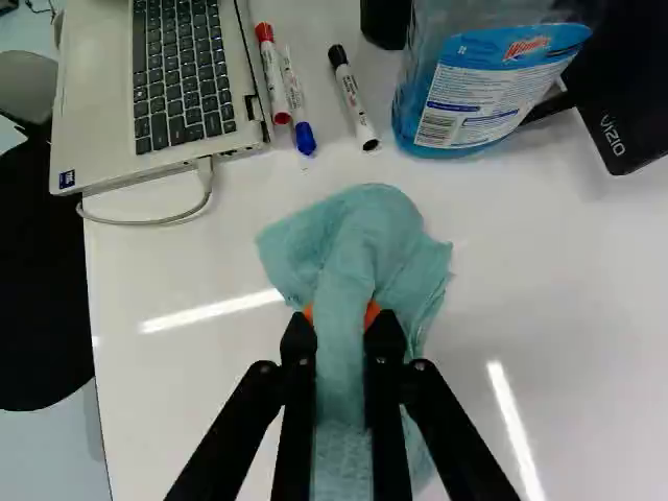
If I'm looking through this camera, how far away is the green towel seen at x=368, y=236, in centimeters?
14.9 cm
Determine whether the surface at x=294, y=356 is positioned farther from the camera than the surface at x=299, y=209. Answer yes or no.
no
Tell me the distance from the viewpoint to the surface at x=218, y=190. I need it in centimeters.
24.6 cm
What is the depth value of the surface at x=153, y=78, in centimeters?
25.9 cm
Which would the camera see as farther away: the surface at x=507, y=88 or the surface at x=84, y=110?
the surface at x=84, y=110
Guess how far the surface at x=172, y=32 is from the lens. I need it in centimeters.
27.0 cm
